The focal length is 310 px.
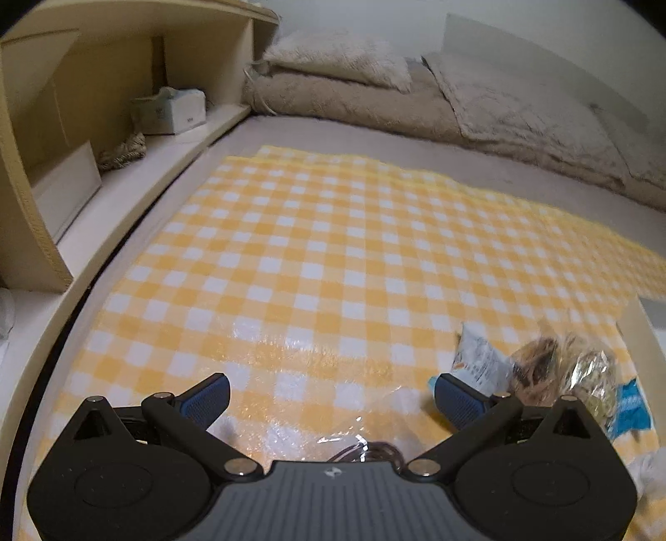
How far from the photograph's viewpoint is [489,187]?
49.6 centimetres

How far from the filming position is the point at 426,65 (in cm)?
71.0

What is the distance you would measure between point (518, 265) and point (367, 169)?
26.2 cm

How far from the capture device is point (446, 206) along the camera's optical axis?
409 millimetres

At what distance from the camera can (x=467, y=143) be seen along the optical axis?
642 millimetres

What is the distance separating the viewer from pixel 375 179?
42.9 cm

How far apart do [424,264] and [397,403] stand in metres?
0.17

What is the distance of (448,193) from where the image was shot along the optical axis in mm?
434

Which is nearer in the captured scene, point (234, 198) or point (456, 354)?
point (456, 354)

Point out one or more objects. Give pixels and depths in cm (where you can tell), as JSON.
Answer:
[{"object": "clear bag", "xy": [378, 431]}, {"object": "pale packet", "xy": [479, 358], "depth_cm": 19.6}]

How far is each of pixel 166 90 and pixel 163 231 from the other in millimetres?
372

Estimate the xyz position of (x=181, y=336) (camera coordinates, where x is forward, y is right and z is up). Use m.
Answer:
(0.206, -0.109, -0.023)

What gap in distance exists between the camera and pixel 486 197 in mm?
453

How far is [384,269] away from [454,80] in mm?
739

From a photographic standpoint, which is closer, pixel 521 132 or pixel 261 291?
pixel 261 291

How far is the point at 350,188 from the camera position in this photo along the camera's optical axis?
0.40m

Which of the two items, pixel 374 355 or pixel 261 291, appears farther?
pixel 261 291

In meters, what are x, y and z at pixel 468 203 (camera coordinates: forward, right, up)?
(0.425, 0.208, 0.154)
